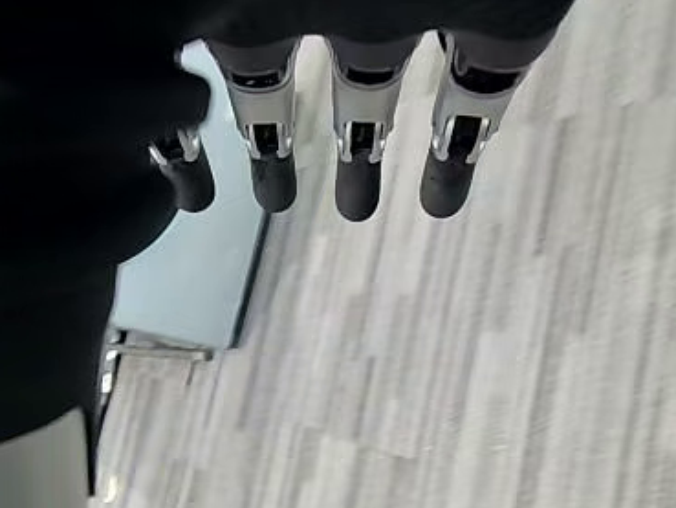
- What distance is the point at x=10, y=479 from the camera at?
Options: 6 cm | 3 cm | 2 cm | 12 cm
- 6 cm
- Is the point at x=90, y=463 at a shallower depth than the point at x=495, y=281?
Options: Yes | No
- Yes
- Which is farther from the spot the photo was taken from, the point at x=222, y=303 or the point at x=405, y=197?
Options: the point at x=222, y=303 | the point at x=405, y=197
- the point at x=222, y=303
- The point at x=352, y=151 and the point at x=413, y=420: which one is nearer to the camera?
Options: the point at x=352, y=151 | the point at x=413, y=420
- the point at x=352, y=151
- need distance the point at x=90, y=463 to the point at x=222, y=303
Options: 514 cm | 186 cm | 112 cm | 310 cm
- 112 cm
